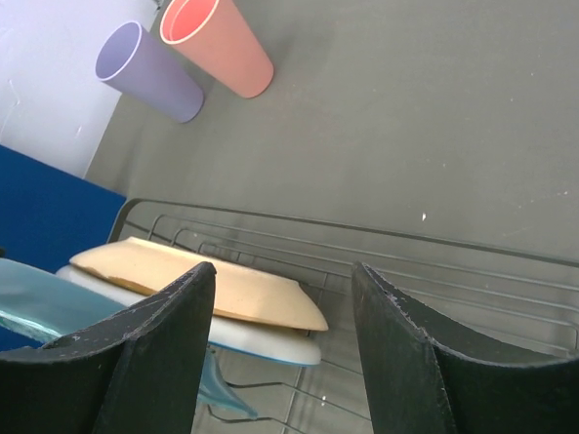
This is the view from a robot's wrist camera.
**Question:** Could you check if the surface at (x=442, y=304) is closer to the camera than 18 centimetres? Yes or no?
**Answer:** no

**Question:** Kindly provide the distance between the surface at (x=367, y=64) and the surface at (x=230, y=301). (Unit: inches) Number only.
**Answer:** 12.9

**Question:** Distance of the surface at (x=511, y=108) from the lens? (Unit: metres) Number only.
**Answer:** 0.333

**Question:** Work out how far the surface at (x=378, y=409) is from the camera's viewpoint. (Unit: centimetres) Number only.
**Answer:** 10.4

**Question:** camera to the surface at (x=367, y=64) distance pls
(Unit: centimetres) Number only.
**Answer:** 43.1

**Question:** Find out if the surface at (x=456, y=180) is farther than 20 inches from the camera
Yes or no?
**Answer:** no

